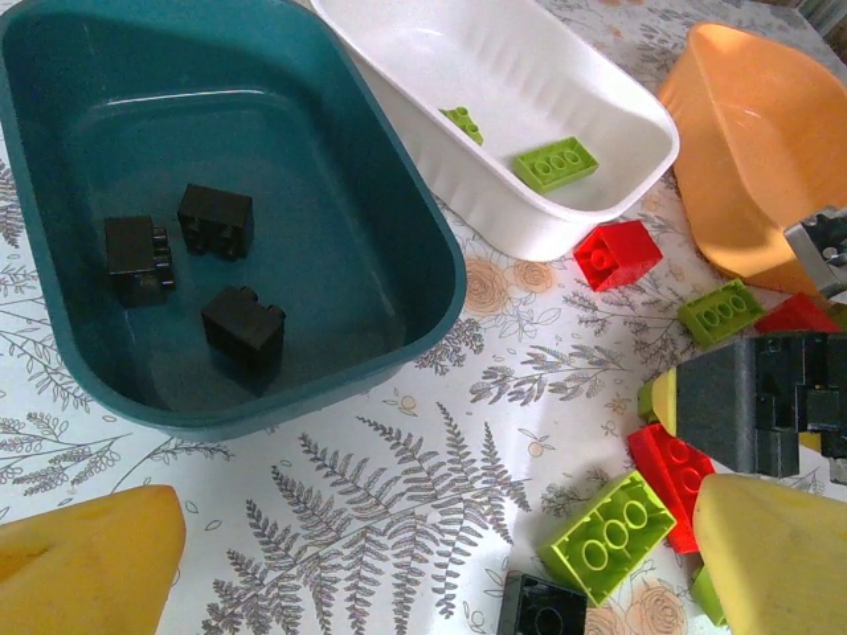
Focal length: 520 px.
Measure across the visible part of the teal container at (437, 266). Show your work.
True size ≈ 16.5 cm
Edges: (31, 244), (402, 146)
Apparent size = √((402 - 31)² + (244 - 146)²) = 384 px
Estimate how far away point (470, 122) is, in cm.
35.7
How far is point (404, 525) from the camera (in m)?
0.241
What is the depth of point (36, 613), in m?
0.063
